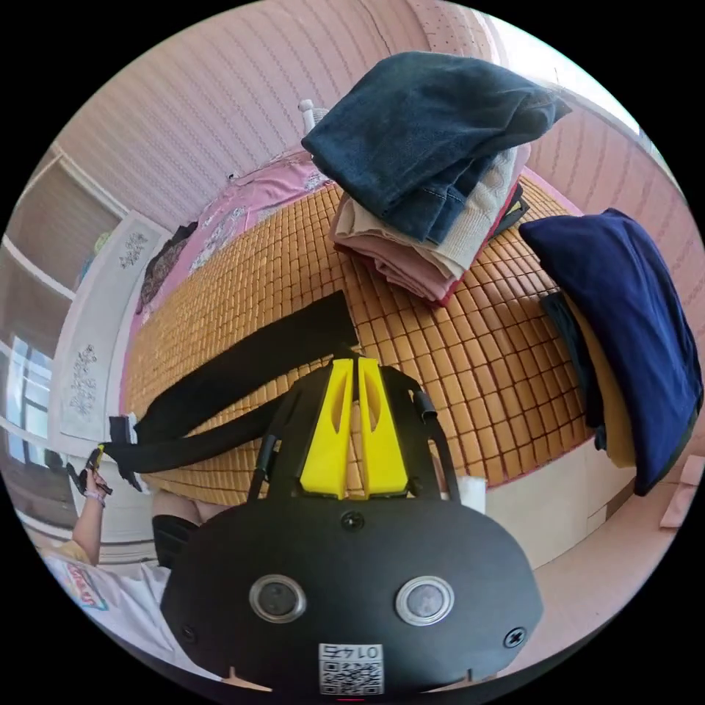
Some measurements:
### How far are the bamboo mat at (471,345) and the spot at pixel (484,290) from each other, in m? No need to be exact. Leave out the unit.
0.09

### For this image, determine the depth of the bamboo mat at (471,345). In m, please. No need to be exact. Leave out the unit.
0.23

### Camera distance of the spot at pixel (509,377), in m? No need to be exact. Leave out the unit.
0.20

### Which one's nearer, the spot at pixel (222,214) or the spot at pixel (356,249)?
spot at pixel (356,249)

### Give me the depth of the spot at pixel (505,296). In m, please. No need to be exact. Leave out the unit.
0.23

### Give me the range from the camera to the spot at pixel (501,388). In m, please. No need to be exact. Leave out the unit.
0.21

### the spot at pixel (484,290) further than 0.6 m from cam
No

